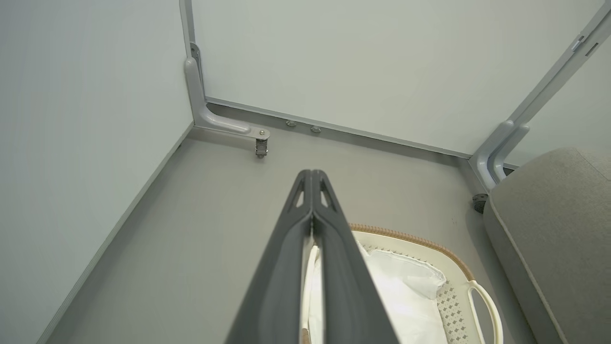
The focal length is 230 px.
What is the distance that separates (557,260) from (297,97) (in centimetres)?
70.1

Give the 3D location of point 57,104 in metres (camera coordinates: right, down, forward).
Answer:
(-0.288, -0.069, 0.255)

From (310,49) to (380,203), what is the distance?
465 millimetres

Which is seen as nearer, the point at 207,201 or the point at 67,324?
the point at 67,324

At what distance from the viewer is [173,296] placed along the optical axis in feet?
1.382

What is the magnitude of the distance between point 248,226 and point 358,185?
342 mm

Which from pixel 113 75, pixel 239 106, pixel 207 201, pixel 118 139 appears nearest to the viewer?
pixel 113 75

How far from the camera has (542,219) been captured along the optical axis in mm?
463

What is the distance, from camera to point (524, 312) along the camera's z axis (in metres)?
0.481

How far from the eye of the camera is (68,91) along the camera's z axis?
265mm

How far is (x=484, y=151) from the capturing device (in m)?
0.774

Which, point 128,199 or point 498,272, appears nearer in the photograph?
point 128,199

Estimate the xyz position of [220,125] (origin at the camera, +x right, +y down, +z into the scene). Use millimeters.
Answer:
(-233, -107, 639)

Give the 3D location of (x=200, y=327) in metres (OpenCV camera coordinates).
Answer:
(-0.185, 0.287, 0.399)

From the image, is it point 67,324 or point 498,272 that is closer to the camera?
point 67,324

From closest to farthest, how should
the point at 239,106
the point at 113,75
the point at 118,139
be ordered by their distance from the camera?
the point at 113,75 < the point at 118,139 < the point at 239,106

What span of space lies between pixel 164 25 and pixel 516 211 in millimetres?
844

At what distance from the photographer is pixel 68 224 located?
301 mm

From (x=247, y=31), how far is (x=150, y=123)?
33.2cm

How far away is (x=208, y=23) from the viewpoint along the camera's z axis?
58.1 cm

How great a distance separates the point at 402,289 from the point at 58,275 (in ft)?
1.857

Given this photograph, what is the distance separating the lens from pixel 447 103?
684mm

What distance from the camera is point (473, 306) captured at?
375 millimetres
